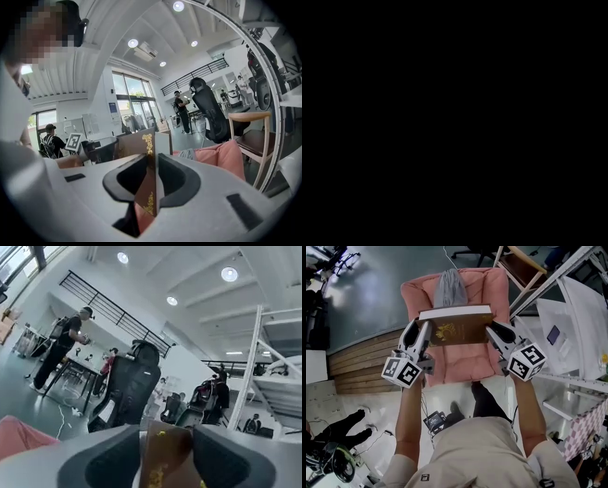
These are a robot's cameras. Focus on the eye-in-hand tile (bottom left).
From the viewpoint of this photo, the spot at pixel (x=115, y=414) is 1.0 m away.
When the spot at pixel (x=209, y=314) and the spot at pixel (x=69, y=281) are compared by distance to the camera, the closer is the spot at pixel (x=69, y=281).
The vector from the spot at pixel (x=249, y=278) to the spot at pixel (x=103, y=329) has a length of 6.4 m.
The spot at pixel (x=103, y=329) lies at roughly 6.0 m from the camera.
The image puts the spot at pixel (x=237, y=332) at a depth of 6.8 m.
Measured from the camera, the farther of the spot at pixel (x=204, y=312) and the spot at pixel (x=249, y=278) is the spot at pixel (x=204, y=312).
